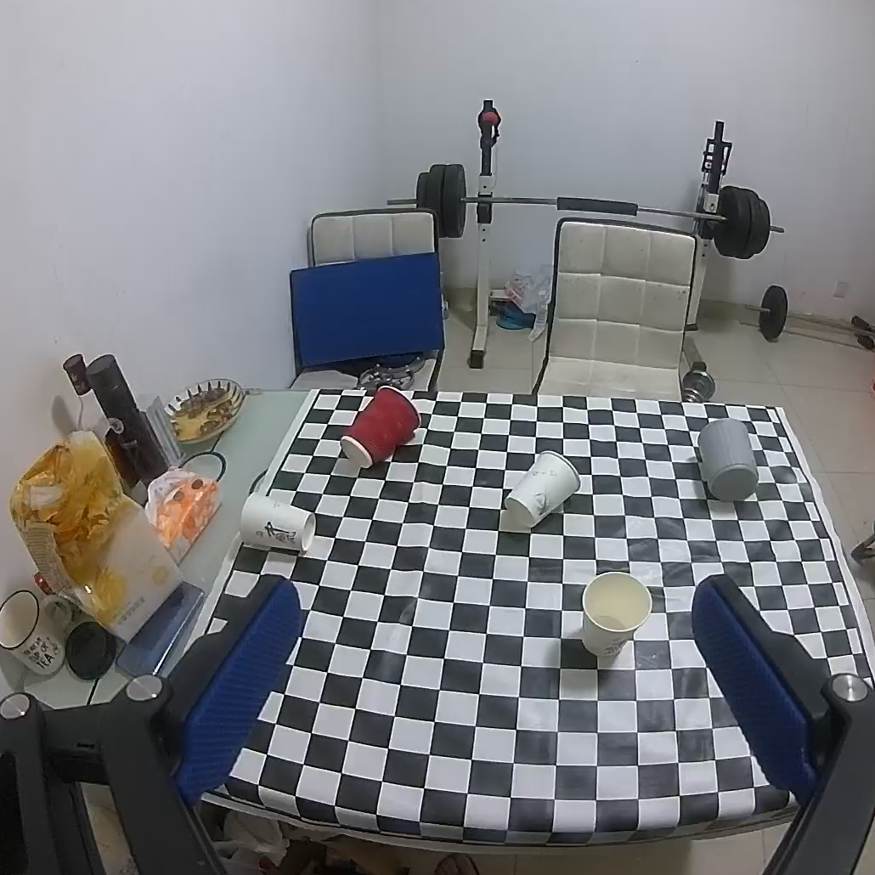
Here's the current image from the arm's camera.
1. Under the rule 'ignore the red cup at (388, 419) unless it is the farther of it and the white cup at (615, 599) from the lens', is the red cup at (388, 419) ignored?
No
2. If you edit the photo so the red cup at (388, 419) and the white cup at (615, 599) trade places, would the white cup at (615, 599) then be on the right or left of the red cup at (388, 419)?
Left
3. If a cursor that belongs on the red cup at (388, 419) sat on the white cup at (615, 599) instead, which way would it be off, left or right?
Right
4. To get the red cup at (388, 419) sharp after focusing on the white cup at (615, 599), would the focus have to move farther out?
Yes
